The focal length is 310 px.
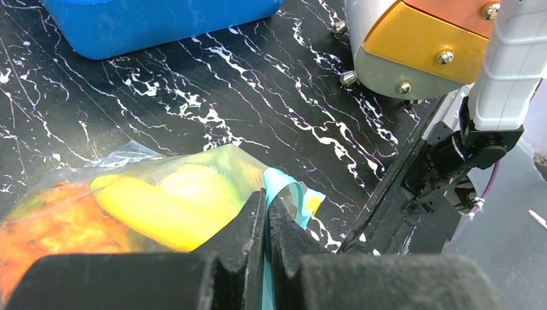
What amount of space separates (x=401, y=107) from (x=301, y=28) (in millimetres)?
236

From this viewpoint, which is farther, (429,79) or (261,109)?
(429,79)

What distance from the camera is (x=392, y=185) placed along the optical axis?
0.484m

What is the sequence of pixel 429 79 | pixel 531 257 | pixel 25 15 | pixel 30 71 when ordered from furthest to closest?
pixel 531 257, pixel 429 79, pixel 25 15, pixel 30 71

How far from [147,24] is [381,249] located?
0.421 m

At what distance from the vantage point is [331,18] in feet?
2.032

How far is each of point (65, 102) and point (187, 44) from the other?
0.600ft

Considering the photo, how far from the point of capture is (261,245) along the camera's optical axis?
8.9 cm

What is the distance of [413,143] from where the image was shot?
54.7 cm

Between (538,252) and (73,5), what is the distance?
0.783 meters

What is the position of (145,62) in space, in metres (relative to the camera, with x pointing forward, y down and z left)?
(0.408, -0.122, 0.171)

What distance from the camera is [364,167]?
18.78 inches

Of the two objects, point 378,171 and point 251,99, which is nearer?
point 251,99

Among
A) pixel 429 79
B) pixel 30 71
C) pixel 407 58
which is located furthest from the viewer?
pixel 429 79

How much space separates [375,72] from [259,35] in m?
0.200

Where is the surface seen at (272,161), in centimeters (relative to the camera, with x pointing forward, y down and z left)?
(41.6, 0.9, 0.1)

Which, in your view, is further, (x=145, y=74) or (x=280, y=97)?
(x=280, y=97)

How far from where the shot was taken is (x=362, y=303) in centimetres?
3.1

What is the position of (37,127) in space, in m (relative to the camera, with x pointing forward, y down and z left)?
(0.322, -0.029, 0.251)

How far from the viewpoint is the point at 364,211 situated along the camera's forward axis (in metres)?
0.440

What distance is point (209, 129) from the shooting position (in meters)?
0.401

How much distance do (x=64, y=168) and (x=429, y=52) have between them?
1.602 feet

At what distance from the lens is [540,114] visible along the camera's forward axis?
65.3 centimetres
